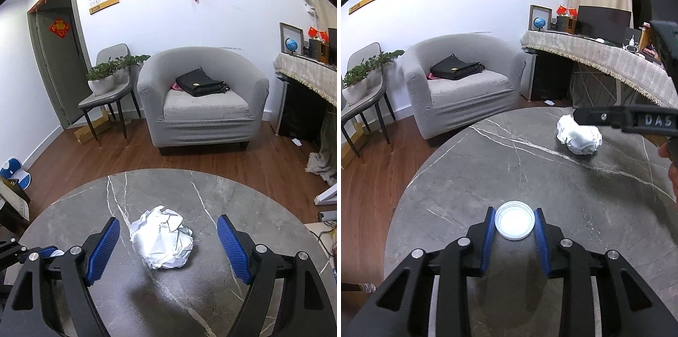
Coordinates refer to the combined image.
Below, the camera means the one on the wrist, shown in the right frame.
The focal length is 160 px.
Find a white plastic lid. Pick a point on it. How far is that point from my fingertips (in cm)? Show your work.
Where the fingertips would meet: at (514, 212), depth: about 13.1 cm
White plastic lid: at (515, 221), depth: about 11.8 cm
Ahead = object depth - fingertip depth = 11.8 - 13.1 = -1.3 cm
Right of the fingertips: about 0.1 cm
Down from the fingertips: about 0.3 cm
Total distance = sqrt(ahead^2 + right^2 + down^2) = sqrt((-1.3)^2 + 0.1^2 + 0.3^2) = 1.3 cm
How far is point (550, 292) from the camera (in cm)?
9.3
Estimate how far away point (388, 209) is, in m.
0.621
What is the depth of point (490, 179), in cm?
15.9
